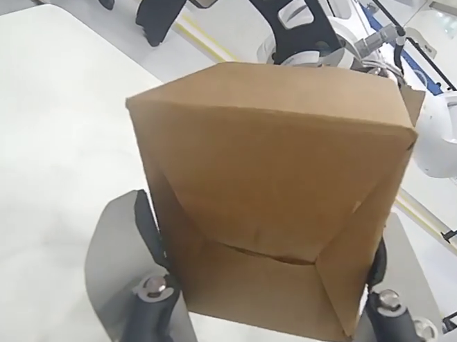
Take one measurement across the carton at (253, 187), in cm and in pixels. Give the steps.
Physical size ≈ 6.8 cm
Edges: (143, 164), (387, 216)
Apparent size = √((387 - 143)² + (216 - 164)²) = 249 px
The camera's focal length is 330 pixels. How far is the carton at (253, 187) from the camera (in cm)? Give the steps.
Distance from the camera = focal length · physical size / apparent size = 330 · 6.8 / 249 = 9.0 cm
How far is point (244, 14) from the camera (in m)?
2.573
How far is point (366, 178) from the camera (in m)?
0.083
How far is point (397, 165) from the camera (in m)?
0.080
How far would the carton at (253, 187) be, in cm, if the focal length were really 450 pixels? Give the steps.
Distance from the camera = focal length · physical size / apparent size = 450 · 6.8 / 249 = 12.3 cm
